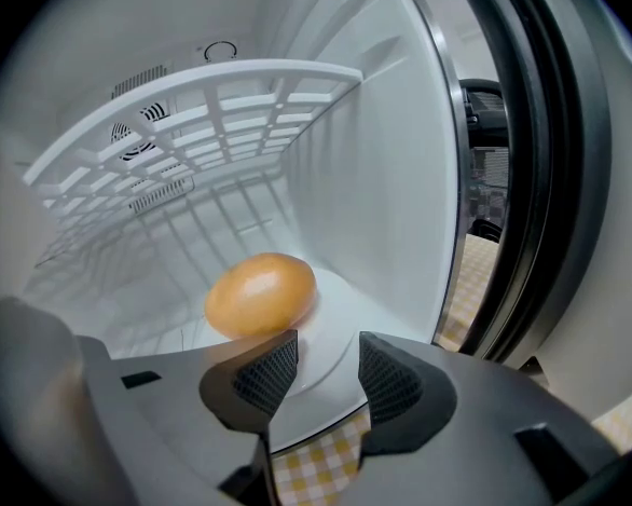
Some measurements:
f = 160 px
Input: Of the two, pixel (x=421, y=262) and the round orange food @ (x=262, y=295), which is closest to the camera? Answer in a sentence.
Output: Between pixel (x=421, y=262) and the round orange food @ (x=262, y=295), the lens is nearest to pixel (x=421, y=262).
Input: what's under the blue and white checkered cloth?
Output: the checkered cloth is actually yellow and white, and you can't see what's under it.
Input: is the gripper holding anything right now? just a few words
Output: no, nothing
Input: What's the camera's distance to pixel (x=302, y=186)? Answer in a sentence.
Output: The z-distance from the camera to pixel (x=302, y=186) is 17.5 centimeters.
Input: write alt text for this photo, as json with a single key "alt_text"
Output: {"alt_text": "a robot gripper reaching toward a brown egg on a white plate inside a small white fridge"}
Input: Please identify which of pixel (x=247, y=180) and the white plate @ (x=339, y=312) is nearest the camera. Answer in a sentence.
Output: In the comparison between pixel (x=247, y=180) and the white plate @ (x=339, y=312), the closer to the camera is the white plate @ (x=339, y=312).
